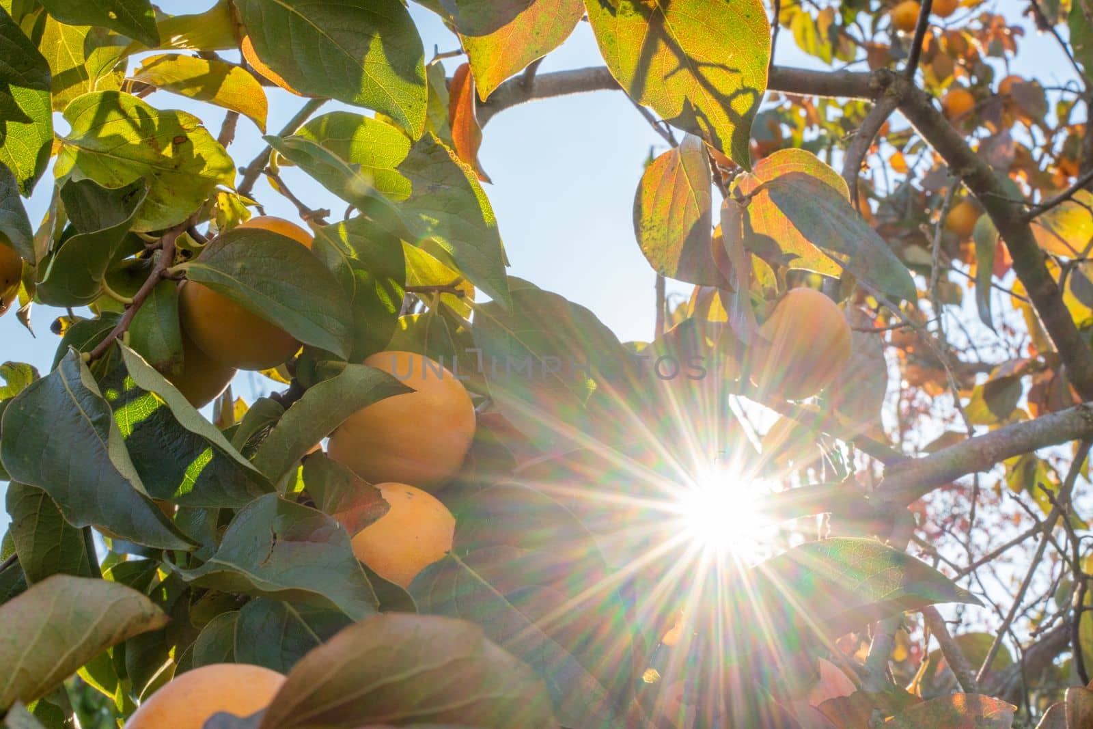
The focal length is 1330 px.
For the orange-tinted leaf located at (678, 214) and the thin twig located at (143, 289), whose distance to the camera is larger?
orange-tinted leaf
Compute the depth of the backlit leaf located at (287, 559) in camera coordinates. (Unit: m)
0.497
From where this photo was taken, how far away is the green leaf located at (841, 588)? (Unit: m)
0.571
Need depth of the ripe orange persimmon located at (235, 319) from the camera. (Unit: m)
0.629
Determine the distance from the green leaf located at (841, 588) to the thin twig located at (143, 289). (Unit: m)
0.345
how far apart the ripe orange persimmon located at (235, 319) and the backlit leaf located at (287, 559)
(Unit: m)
0.170
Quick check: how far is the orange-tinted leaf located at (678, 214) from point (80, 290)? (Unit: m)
0.339
